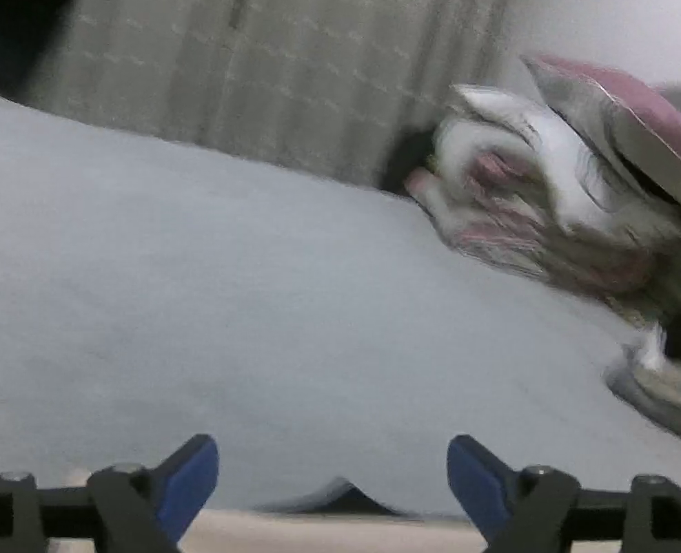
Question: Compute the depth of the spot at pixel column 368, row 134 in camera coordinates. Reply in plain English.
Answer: The depth is 2.369 meters.

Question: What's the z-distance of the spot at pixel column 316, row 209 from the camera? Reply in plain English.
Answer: 1.015 meters.

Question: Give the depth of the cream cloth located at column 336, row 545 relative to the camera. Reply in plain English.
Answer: It's 0.195 meters away.

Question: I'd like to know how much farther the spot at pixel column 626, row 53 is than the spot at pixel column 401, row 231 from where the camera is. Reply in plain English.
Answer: The spot at pixel column 626, row 53 is 0.454 meters farther back.

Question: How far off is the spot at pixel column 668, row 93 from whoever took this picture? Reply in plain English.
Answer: About 1.194 meters.

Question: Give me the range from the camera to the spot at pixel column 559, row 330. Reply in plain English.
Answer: Roughly 0.692 meters.

